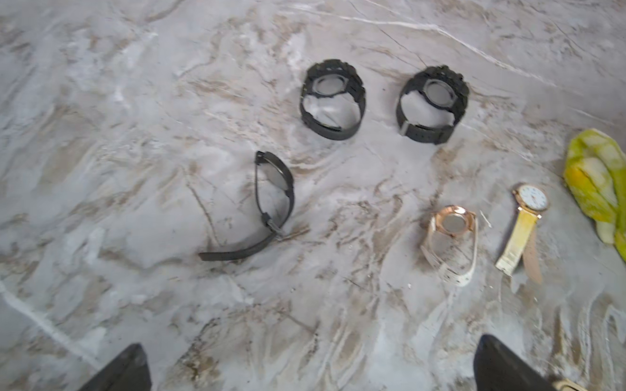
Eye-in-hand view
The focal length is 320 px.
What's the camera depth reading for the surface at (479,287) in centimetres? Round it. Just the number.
29
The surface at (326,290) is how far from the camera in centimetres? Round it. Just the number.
28
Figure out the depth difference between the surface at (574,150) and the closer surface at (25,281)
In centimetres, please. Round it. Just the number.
11
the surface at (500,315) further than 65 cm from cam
no
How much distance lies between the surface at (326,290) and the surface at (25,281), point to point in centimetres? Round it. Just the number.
24
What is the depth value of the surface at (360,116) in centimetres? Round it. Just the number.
34
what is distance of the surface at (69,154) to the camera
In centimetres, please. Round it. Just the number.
30
